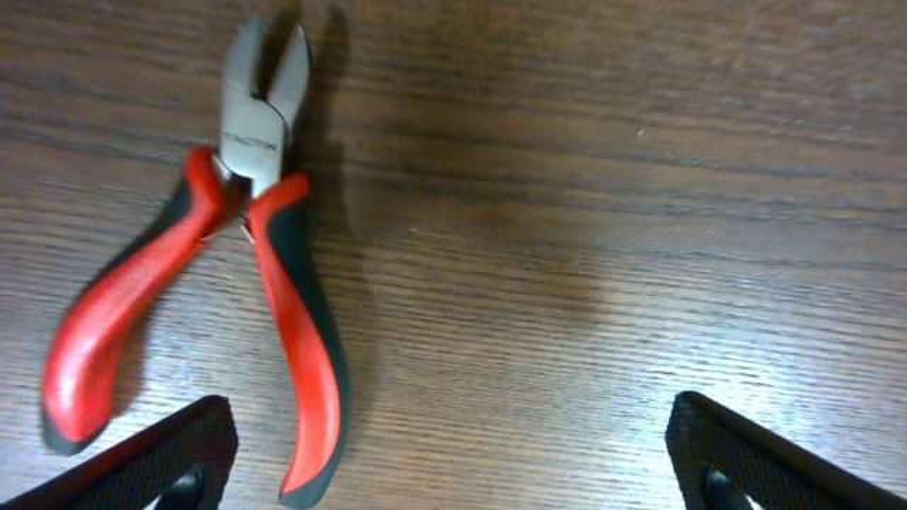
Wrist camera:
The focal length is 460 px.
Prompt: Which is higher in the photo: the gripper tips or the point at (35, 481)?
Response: the gripper tips

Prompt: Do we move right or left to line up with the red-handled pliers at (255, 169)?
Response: left

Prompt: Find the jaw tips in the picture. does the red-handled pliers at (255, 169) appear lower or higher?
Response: higher

